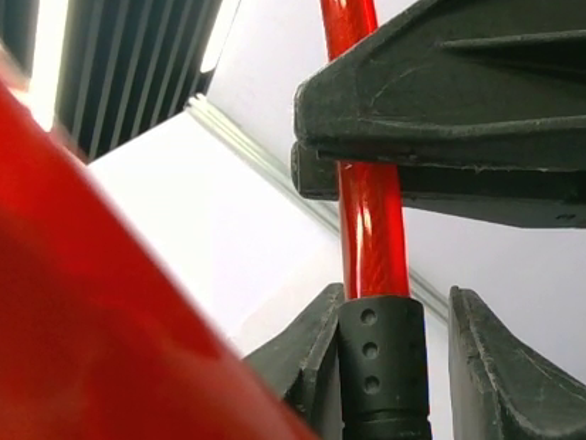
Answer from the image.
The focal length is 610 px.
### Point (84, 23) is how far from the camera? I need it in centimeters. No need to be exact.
Maybe 266 cm.

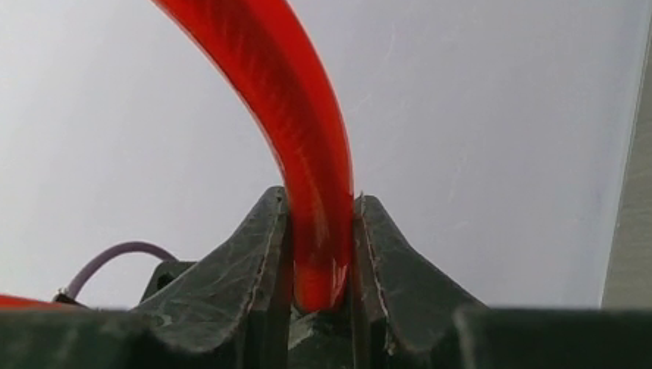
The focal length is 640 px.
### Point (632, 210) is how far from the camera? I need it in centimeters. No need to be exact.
Maybe 69 cm.

